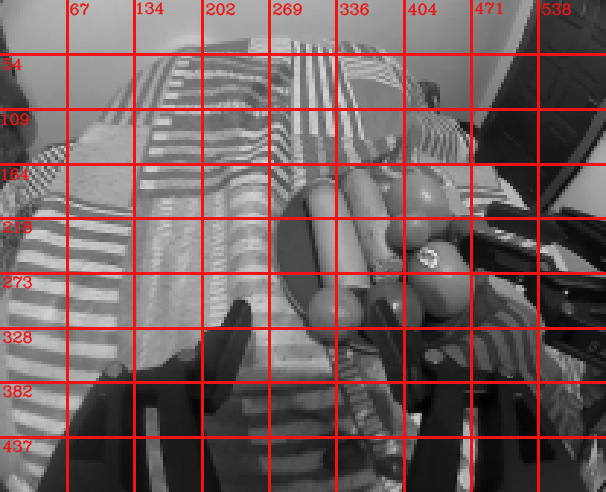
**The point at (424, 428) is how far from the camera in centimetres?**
Approximately 4.5 centimetres.

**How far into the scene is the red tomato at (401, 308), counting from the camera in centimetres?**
Approximately 16.5 centimetres.

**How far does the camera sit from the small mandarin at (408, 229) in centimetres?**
Approximately 18.3 centimetres.

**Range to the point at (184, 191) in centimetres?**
Approximately 26.0 centimetres.

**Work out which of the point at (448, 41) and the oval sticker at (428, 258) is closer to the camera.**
The oval sticker at (428, 258).

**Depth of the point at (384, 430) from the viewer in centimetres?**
Approximately 14.1 centimetres.

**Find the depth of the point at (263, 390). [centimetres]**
Approximately 16.0 centimetres.

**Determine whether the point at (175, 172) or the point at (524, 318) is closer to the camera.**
The point at (524, 318).

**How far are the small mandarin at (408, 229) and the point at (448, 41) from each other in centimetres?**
Approximately 171.5 centimetres.

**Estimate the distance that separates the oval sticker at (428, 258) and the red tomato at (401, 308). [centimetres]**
Approximately 4.3 centimetres.

